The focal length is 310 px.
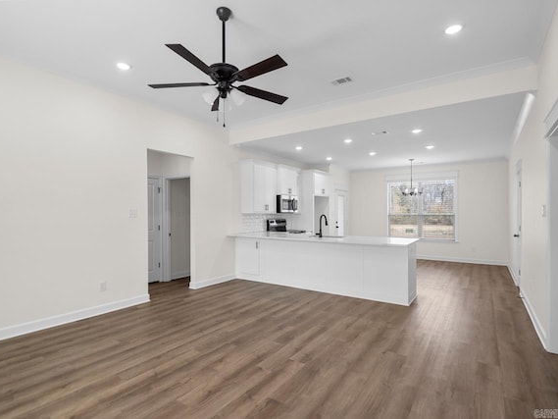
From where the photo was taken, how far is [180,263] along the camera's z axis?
21.1ft

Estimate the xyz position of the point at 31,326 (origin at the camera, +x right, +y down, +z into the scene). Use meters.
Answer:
(-2.78, 1.31, 3.40)

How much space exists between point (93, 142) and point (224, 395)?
3.50m

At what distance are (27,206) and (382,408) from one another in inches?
157

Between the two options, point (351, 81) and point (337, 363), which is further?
point (351, 81)

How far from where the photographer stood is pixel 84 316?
3.86 meters

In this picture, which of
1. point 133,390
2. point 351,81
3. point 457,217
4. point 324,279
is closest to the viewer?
point 133,390

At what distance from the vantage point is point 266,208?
22.0 ft

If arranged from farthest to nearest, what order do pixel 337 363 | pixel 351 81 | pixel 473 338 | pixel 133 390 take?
pixel 351 81
pixel 473 338
pixel 337 363
pixel 133 390

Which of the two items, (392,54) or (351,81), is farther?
(351,81)

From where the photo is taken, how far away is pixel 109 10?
101 inches

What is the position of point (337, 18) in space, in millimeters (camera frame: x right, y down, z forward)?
(512, -1673, 2726)

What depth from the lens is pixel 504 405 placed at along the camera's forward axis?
7.10 ft

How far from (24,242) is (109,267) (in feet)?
3.43

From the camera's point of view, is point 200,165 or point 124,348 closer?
point 124,348

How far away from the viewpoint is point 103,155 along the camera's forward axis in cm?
411

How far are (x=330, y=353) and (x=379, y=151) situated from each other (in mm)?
5147

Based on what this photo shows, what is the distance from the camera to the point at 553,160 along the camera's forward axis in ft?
9.51

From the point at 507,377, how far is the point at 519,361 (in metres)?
0.40

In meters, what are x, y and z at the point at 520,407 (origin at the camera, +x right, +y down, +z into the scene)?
(1.63, 1.34, 2.14)

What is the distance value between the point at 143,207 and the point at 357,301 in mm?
3493

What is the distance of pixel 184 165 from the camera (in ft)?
18.8

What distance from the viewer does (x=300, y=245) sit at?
5487mm
